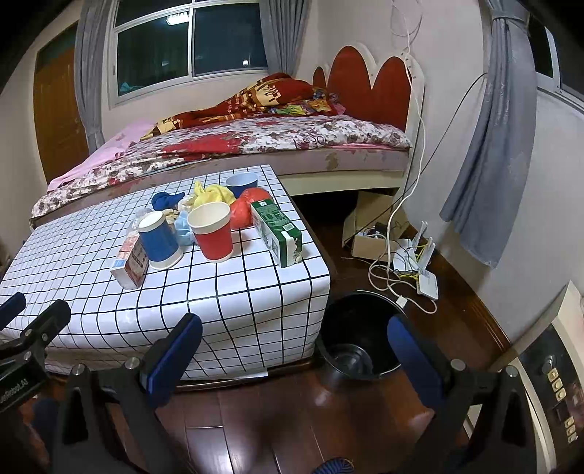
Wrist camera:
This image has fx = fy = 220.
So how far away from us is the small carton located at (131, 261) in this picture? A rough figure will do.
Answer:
~12 in
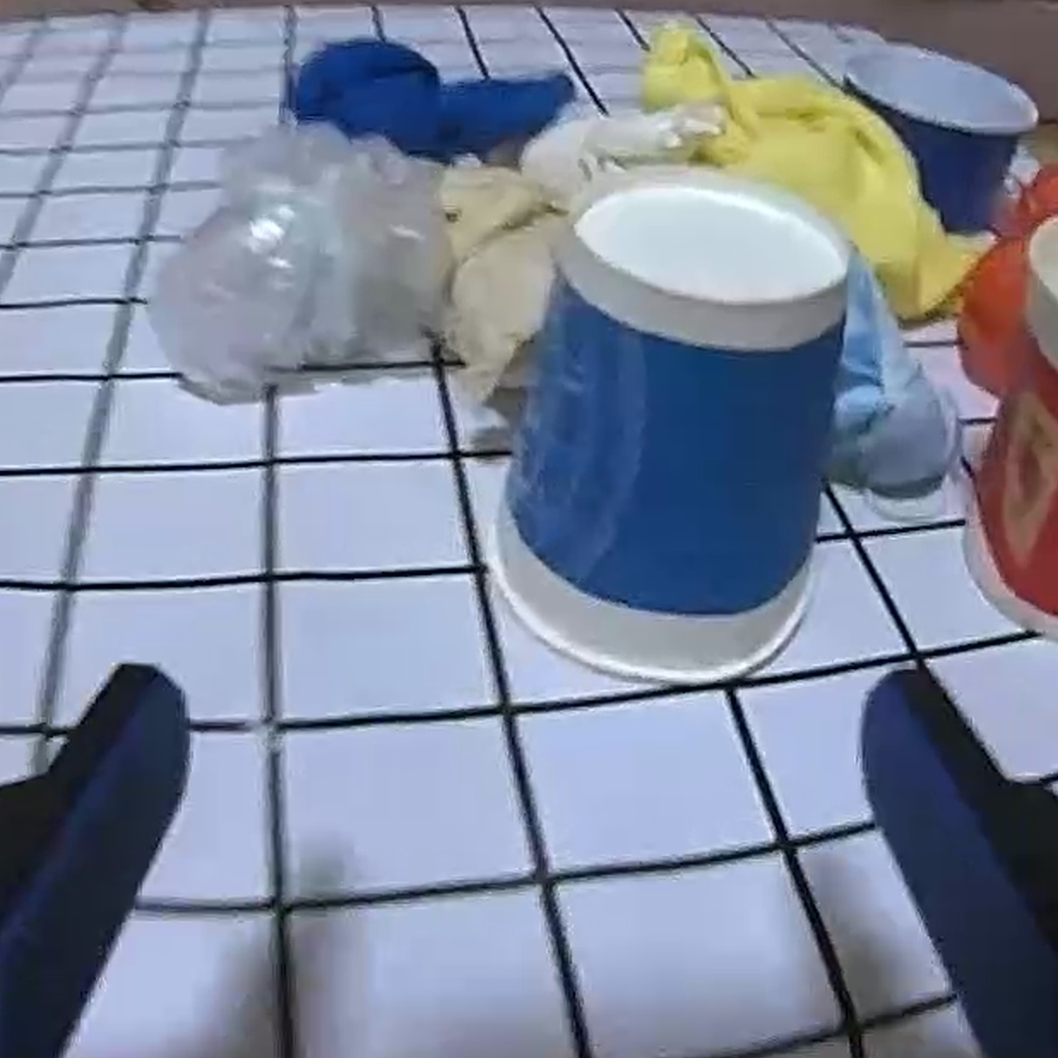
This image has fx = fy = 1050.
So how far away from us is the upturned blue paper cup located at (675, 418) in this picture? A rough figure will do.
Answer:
~7 in
